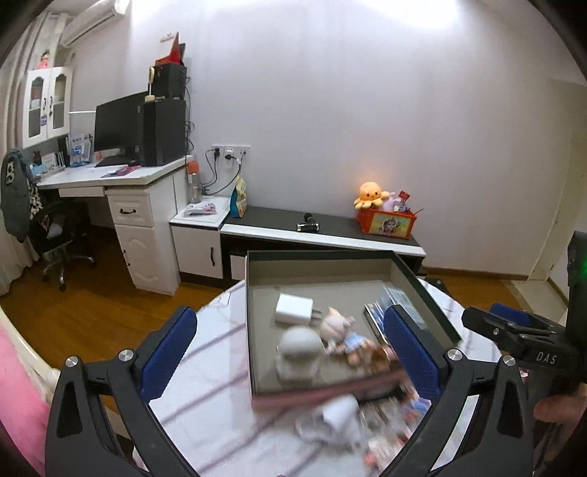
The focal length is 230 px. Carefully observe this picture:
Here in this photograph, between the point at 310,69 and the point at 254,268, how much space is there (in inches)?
48.78

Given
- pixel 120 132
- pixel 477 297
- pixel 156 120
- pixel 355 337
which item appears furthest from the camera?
pixel 477 297

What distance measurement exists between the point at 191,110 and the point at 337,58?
94.9cm

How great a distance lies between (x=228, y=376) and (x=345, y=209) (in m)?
1.355

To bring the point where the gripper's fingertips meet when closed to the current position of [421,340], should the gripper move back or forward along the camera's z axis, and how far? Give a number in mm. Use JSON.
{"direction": "back", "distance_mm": 58}

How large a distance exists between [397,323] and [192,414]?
233mm

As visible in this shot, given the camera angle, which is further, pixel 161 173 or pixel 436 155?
pixel 436 155

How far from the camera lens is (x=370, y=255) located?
41.1 cm

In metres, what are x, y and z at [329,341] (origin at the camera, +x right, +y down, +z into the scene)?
(0.054, 0.128, 0.268)

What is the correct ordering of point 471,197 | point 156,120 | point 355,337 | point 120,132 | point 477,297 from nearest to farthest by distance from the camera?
point 355,337
point 156,120
point 120,132
point 471,197
point 477,297

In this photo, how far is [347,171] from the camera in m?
1.331

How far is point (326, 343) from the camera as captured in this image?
274 millimetres

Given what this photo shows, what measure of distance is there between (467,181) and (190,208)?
1.931 m

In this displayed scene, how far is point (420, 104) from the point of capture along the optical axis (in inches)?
41.35

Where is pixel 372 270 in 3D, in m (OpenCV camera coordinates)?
(0.167, 0.057, 0.420)

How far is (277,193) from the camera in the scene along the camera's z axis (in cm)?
142.9

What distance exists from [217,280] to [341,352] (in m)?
1.188

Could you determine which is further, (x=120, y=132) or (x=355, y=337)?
(x=120, y=132)

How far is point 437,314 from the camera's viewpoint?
11.01 inches

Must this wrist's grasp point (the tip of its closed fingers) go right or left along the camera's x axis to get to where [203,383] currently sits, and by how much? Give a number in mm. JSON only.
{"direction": "left", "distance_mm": 99}

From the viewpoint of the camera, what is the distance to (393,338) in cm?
9.4

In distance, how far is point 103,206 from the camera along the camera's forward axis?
150.9 centimetres

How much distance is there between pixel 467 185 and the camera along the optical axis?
1270 millimetres

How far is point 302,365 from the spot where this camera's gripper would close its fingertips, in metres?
0.133

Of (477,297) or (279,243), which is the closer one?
(279,243)

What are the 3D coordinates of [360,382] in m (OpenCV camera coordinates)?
(0.076, 0.146, 0.193)

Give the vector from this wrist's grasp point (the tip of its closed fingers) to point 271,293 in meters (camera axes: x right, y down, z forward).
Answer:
(-0.027, 0.050, 0.235)
